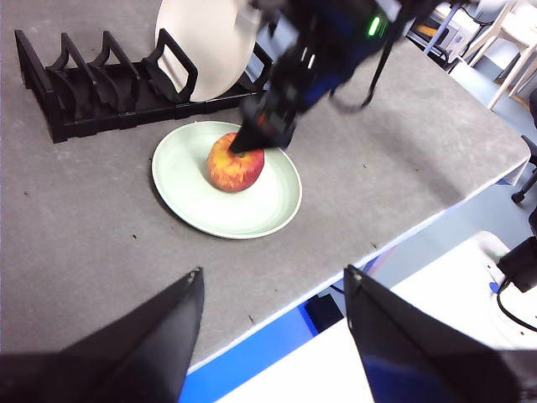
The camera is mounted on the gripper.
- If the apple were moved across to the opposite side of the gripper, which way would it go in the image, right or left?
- Right
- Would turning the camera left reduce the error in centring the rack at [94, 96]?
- Yes
